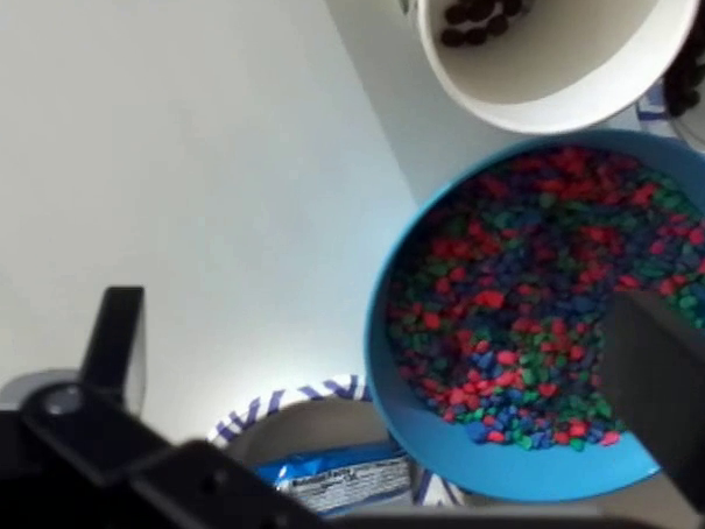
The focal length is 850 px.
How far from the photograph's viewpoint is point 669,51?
0.297m

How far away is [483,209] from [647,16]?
0.108 meters

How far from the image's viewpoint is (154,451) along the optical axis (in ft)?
0.317

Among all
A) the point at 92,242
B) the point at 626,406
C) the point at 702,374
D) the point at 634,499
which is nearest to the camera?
the point at 702,374

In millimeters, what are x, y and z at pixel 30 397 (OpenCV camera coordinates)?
(-43, 18, 110)

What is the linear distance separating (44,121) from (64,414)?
305 mm

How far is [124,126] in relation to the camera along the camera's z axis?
0.388m

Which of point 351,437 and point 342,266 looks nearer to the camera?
point 342,266

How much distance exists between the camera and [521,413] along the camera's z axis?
43.8 centimetres

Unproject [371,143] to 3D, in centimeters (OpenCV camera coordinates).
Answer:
(0.8, -5.8, 41.1)

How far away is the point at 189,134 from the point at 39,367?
14.9 centimetres

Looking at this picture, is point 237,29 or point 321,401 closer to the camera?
point 237,29

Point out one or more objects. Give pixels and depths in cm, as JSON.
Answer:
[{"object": "white leaf-printed paper cup", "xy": [584, 0], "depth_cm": 35.0}]

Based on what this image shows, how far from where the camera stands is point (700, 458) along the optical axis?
141 millimetres

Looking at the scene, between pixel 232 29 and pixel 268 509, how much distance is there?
0.323 meters

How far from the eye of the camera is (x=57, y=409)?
0.357 ft

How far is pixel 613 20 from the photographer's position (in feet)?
1.087

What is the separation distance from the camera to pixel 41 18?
363mm
